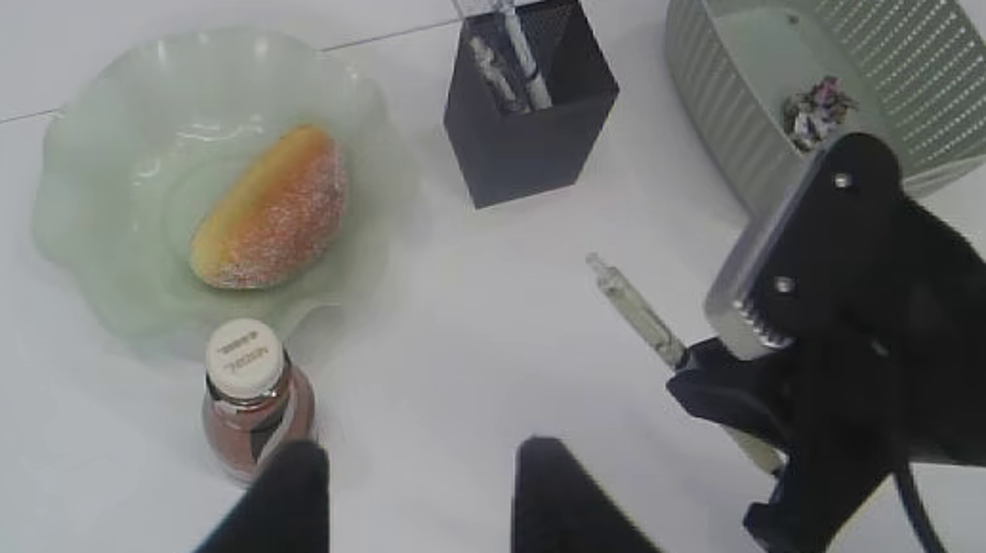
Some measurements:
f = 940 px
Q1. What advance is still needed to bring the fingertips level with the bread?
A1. The bread is 406 millimetres ahead.

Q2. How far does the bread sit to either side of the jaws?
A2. Roughly 78 millimetres to the left for the bread.

